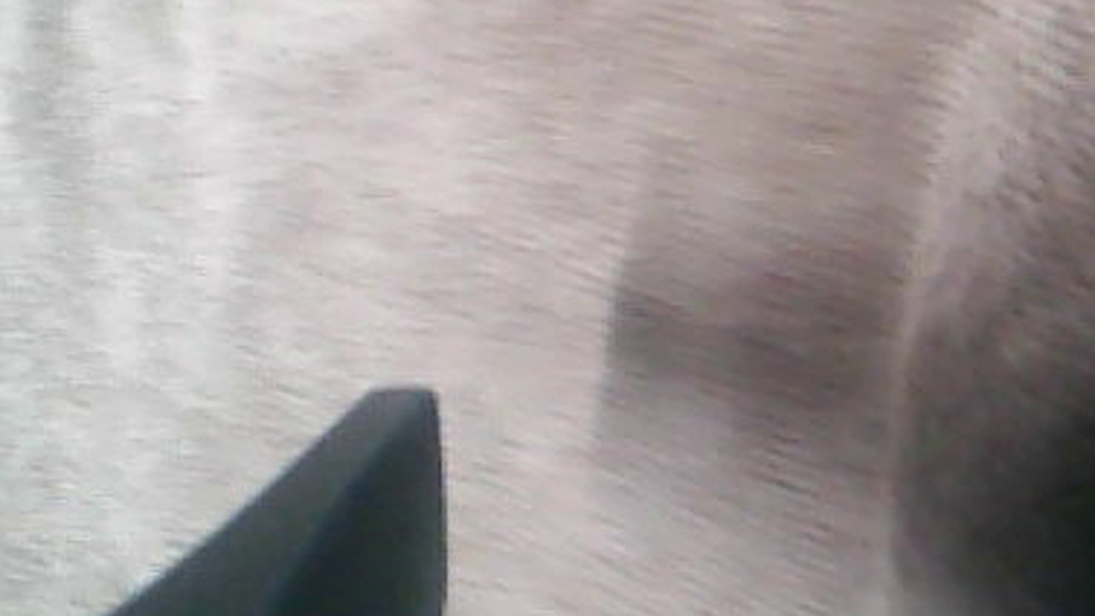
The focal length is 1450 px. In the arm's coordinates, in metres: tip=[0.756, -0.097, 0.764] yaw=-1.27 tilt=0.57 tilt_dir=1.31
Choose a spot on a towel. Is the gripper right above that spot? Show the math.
Towel: pixel (625, 45)
Going straight down, the gripper lands at: (777, 466)
Offset right in the picture ≈ -0.016 m
Offset up in the picture ≈ 0.035 m
Picture right, in the arm's axes = (cos(yaw), sin(yaw)) = (cos(-1.27), sin(-1.27)) = (0.296, -0.955)
Picture up, in the arm's axes = (-sin(yaw), cos(yaw)) = (0.955, 0.296)
Move = offset right × picture right + offset up × picture up = -0.016 × (0.296, -0.955) + 0.035 × (0.955, 0.296) = (0.029, 0.026) m
Goal = tip + move = (0.756, -0.097) + (0.029, 0.026) = (0.785, -0.071) m
Distance to move = √(0.029² + 0.026²) = 0.039 m
Lined up (within 0.02 m)? 0.039 ≥ 0.02, so no
